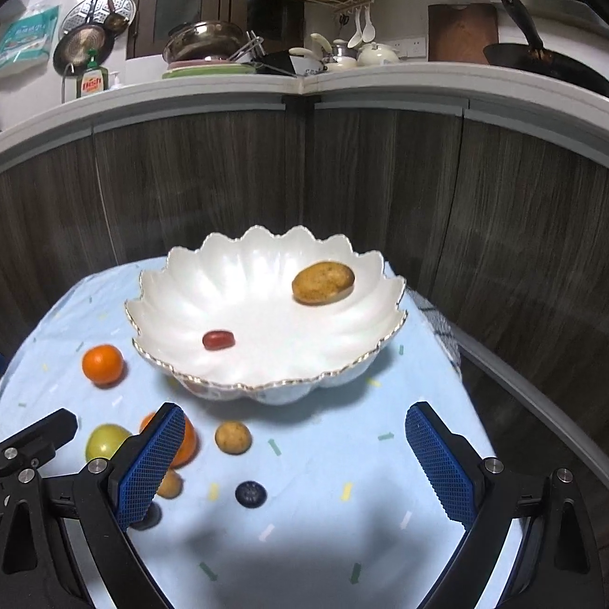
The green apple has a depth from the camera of 0.161 meters.
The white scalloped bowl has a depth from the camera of 0.330 meters.
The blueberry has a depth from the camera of 0.172 meters.
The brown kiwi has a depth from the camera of 0.335 meters.
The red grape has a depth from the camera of 0.285 meters.
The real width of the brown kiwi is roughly 0.052 meters.
